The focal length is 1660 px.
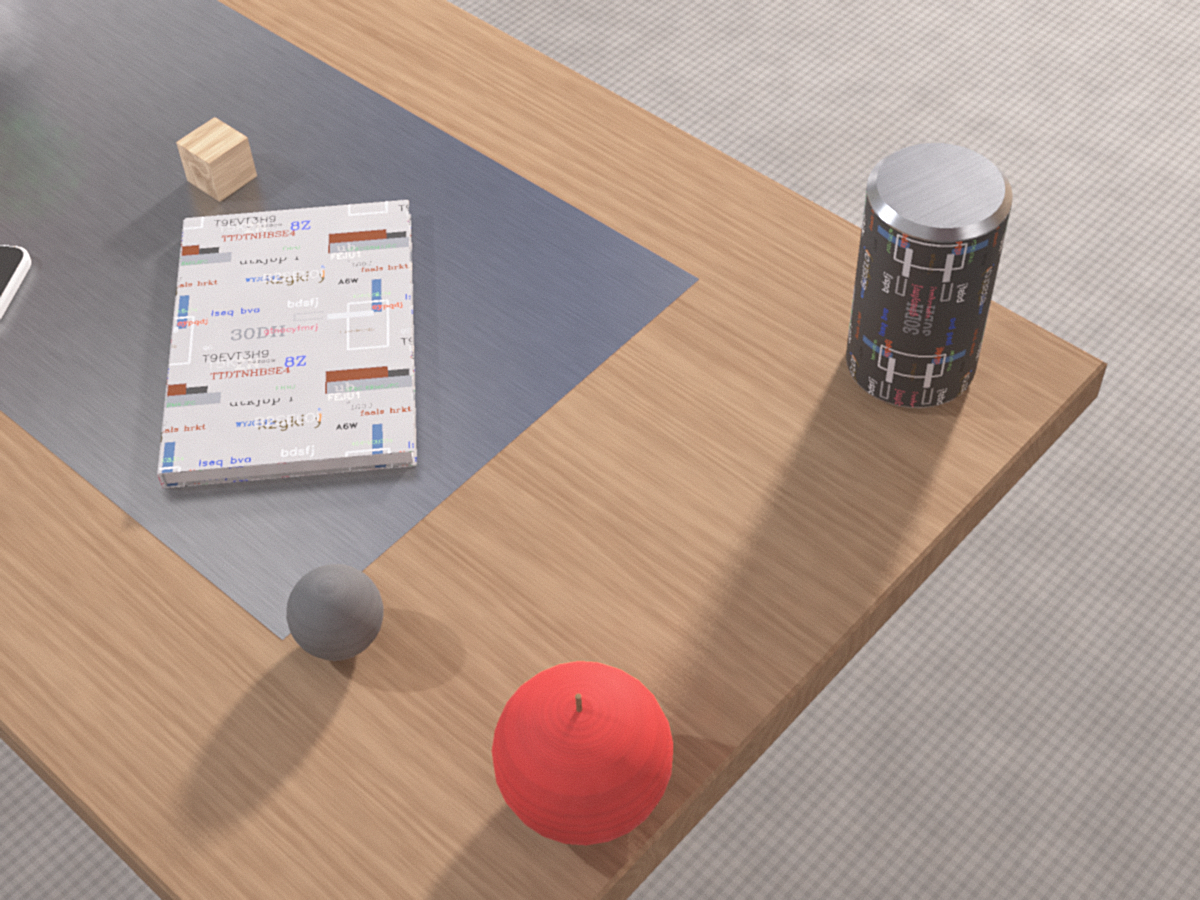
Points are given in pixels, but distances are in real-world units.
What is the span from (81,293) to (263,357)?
126mm

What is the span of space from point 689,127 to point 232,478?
142.6cm

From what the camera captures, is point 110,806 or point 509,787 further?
point 110,806

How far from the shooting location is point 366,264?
891mm

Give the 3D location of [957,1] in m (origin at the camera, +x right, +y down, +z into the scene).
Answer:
(0.495, -0.621, 2.293)

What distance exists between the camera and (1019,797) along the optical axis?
152.4 cm

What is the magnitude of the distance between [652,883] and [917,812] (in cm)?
25.3

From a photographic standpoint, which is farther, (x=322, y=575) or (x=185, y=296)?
(x=185, y=296)

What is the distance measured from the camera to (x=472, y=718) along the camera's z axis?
725mm

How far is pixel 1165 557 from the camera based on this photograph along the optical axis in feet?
5.541

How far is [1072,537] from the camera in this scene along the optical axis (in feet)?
5.604

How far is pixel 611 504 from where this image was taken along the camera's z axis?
798 millimetres

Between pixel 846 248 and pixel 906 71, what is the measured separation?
54.32 inches

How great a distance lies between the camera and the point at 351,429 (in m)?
0.817

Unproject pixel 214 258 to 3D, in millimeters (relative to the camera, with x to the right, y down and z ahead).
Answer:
(-209, -104, 897)

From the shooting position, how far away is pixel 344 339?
2.808ft

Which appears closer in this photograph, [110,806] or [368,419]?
[110,806]

